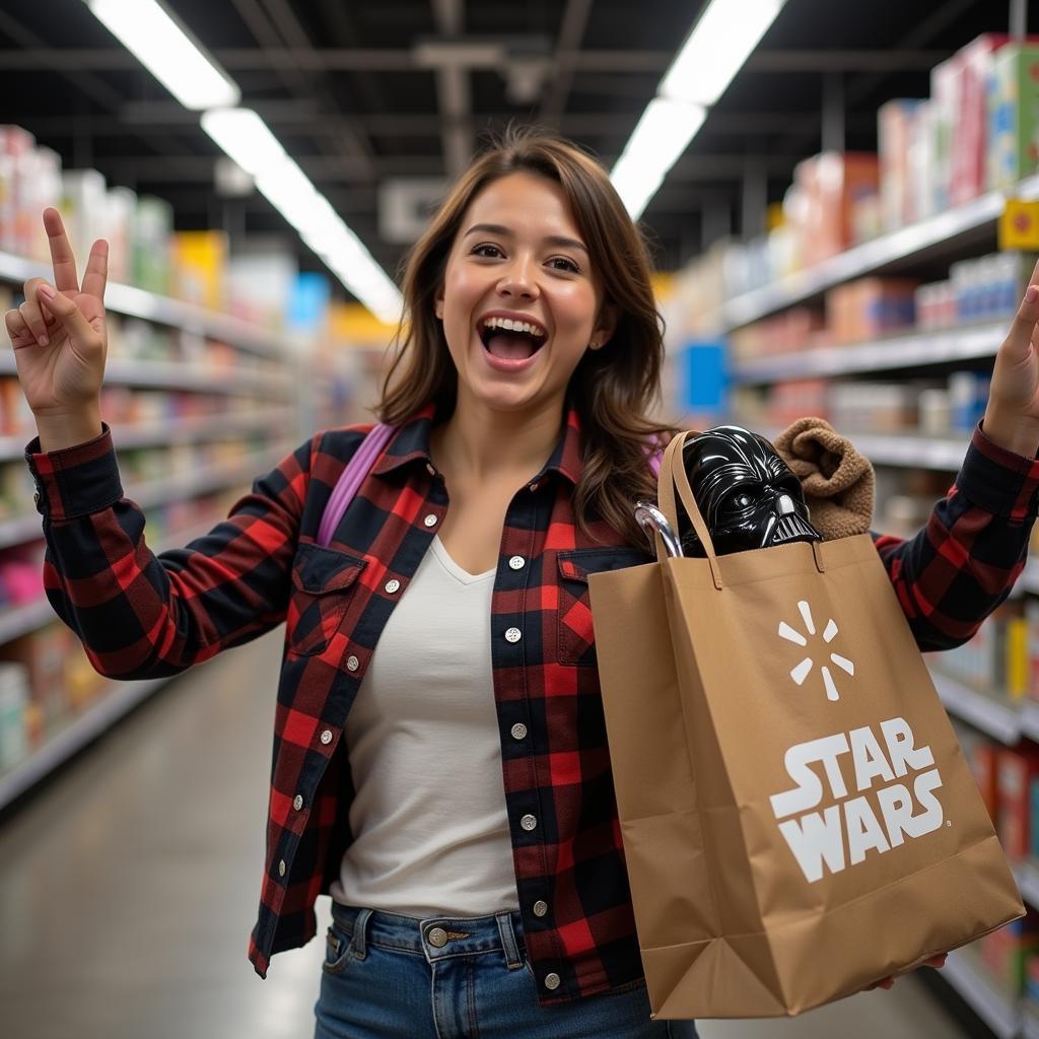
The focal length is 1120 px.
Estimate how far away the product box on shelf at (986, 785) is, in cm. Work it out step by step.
Opposite edges: (974, 736), (996, 826)
True span ≈ 27.1 cm
Span in the image = sqrt((996 - 974)^2 + (826 - 736)^2) = 93 px
Distance from the camera = focal length * true span / span in the image = 1120 * 27.1 / 93 = 326.4 cm
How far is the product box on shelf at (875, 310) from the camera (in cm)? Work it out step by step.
Opposite edges: (825, 310), (914, 310)
True span ≈ 37.5 cm
Span in the image = 914 - 825 = 89 px
Distance from the camera = focal length * true span / span in the image = 1120 * 37.5 / 89 = 471.9 cm
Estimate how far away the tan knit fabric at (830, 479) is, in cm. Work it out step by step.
Opposite edges: (805, 418), (862, 533)
True span ≈ 15.8 cm
Span in the image = sqrt((862 - 805)^2 + (533 - 418)^2) = 128 px
Distance from the camera = focal length * true span / span in the image = 1120 * 15.8 / 128 = 138.2 cm
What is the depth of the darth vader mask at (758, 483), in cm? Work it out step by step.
Opposite edges: (678, 534), (819, 534)
True span ≈ 15.9 cm
Span in the image = 819 - 678 = 141 px
Distance from the camera = focal length * true span / span in the image = 1120 * 15.9 / 141 = 126.3 cm
